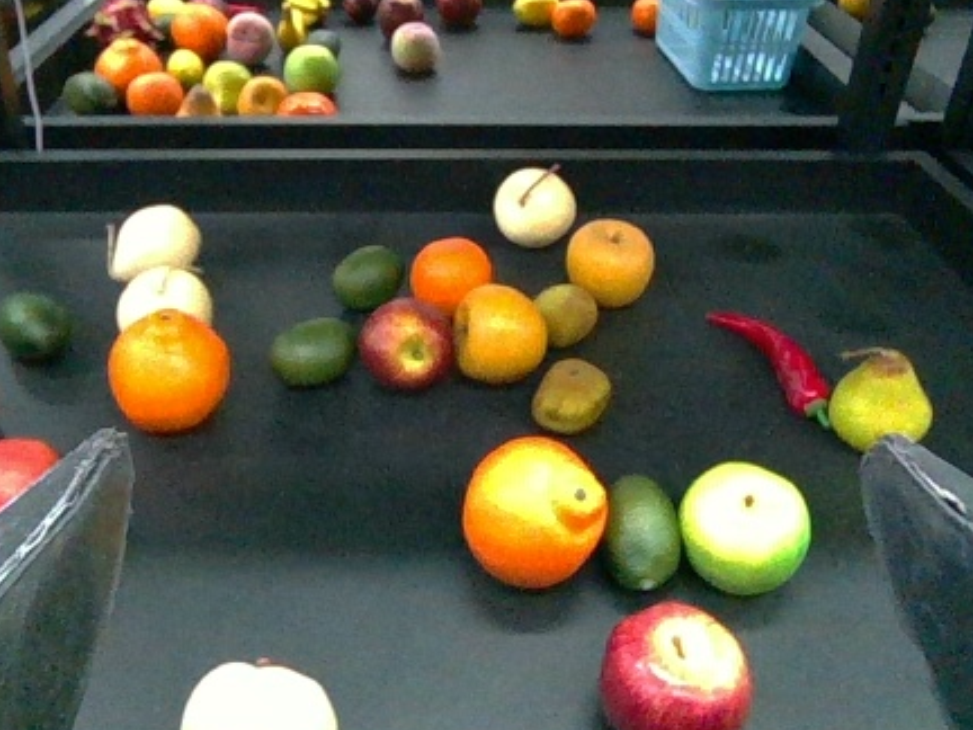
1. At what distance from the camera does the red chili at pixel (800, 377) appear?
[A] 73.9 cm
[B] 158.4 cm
[A] 73.9 cm
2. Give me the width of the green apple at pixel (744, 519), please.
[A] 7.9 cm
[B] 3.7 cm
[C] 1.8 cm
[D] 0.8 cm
[A] 7.9 cm
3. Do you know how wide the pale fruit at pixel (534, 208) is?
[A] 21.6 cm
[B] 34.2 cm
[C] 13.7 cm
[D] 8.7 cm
[D] 8.7 cm
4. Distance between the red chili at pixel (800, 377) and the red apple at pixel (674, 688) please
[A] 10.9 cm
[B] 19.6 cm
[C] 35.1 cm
[C] 35.1 cm
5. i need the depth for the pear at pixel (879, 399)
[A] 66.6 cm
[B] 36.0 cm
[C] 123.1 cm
[A] 66.6 cm
